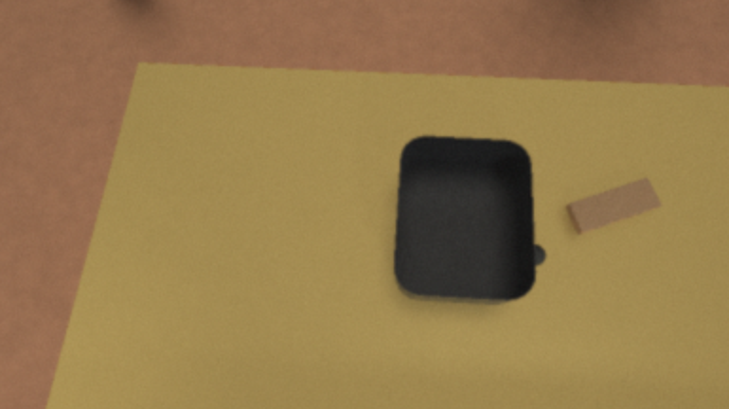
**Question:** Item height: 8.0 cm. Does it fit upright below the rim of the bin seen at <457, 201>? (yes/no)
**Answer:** yes

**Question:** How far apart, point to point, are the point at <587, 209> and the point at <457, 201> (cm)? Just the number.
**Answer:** 25.8

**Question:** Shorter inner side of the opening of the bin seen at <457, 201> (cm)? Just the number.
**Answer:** 23.8

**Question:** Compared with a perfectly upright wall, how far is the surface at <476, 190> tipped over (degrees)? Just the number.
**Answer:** 90

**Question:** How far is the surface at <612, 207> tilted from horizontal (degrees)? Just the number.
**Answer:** 0

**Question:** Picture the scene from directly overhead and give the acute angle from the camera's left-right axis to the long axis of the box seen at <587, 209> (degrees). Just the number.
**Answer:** 17

